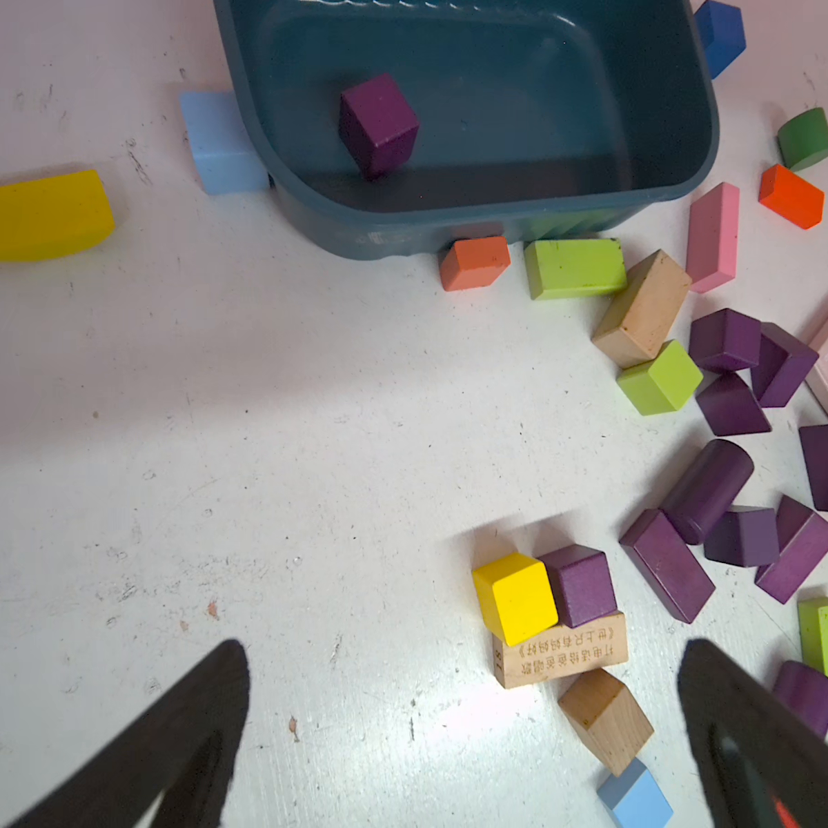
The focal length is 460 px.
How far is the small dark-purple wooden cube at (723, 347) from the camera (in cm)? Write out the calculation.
True size ≈ 3.7 cm
Edge pixels: (723, 309), (723, 371)
Size in the image = 371 - 309 = 62 px
Depth = focal length · true size / size in the image = 460 · 3.7 / 62 = 27.5 cm
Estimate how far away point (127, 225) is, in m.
0.21
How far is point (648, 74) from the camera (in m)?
0.28
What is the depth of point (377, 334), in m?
0.24
